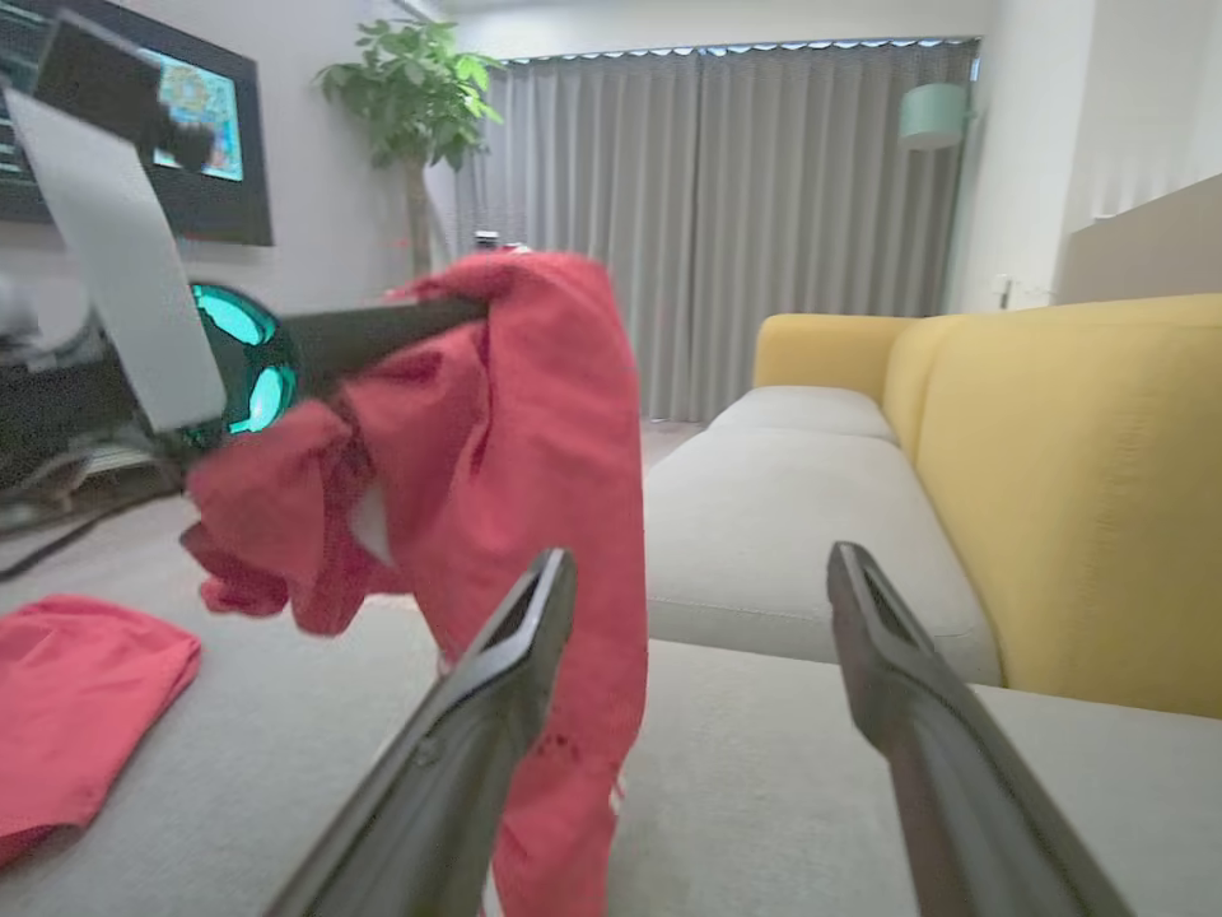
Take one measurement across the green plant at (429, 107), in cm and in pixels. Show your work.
Actual size ≈ 75.2 cm
Edge pixels: (356, 42), (477, 149)
Size in the image = √((477 − 356)² + (149 − 42)²) = 162 px
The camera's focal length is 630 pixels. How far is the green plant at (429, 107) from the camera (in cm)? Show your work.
Depth = focal length × actual size ÷ size in the image = 630 × 75.2 ÷ 162 = 292.4 cm
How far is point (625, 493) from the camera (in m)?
0.236
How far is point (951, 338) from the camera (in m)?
1.459
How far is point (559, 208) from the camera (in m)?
3.896
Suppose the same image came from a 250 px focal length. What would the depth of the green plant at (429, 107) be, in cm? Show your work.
Depth = focal length × actual size ÷ size in the image = 250 × 75.2 ÷ 162 = 116.0 cm
